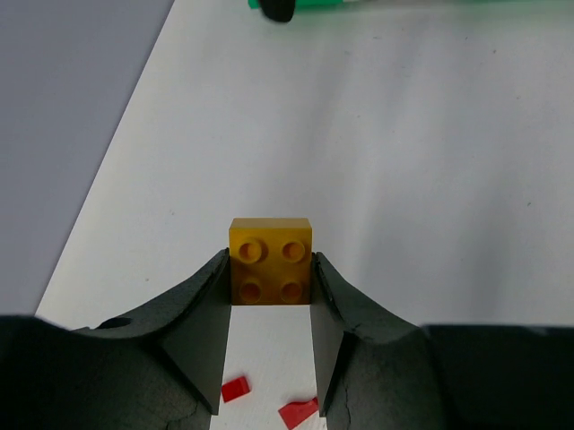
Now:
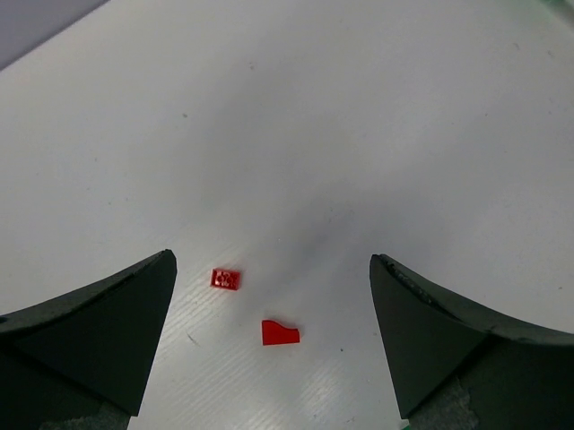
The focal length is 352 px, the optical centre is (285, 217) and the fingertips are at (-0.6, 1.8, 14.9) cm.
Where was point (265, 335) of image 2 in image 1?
[287, 422]
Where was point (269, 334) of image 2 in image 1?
[291, 418]
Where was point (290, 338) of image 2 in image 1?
[311, 410]
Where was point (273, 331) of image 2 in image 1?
[295, 413]
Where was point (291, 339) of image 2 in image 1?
[312, 409]
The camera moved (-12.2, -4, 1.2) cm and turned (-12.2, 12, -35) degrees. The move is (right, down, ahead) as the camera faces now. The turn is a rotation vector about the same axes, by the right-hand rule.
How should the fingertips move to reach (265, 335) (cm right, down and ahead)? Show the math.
In image 1: (287, 422)
Lens distortion: small
With the camera's turn undone = (287, 422) rotated by (12.2, -12, 35) degrees = (126, 288)
Shift in x = 126 − 265 = -139 px
Pixels from centre = 126 − 285 = -159 px
Depth = (focal length × move right − pixels from centre × move ahead) / shift = (352 × (-12.2) − (-159) × 1.2) / (-139) = (-4294.4 − (-190.8)) / (-139) = -4103.6 / (-139) = 29.5 cm
Right of the camera ≈ -1.8 cm
Down from the camera ≈ 10.0 cm
Offset = (right, down, depth) − fingertips = (-1.8, 10.0, 29.5) − (-0.6, 1.8, 14.9) = (-1.2, 8.2, 14.6) cm
If I closed now, would that point be between the fingertips? no
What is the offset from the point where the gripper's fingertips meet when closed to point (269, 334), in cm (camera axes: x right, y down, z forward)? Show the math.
In image 1: (291, 418)
Lens distortion: small
With the camera's turn undone = (291, 418) rotated by (12.2, -12, 35) degrees = (132, 287)
Shift in x = 132 − 269 = -137 px
Pixels from centre = 132 − 285 = -153 px
Depth = (focal length × move right − pixels from centre × move ahead) / shift = (352 × (-12.2) − (-153) × 1.2) / (-137) = (-4294.4 − (-183.6)) / (-137) = -4110.8 / (-137) = 30.0 cm
Right of the camera = (x − centre x) × depth / focal length = (269 − 285) × 30.0 / 352 = -1.4 cm
Down from the camera = (y − centre y) × depth / focal length = (334 − 217) × 30.0 / 352 = 10.0 cm
Offset = (right, down, depth) − fingertips = (-1.4, 10.0, 30.0) − (-0.6, 1.8, 14.9) = (-0.8, 8.2, 15.1) cm
If I closed now, would that point be between the fingertips? no
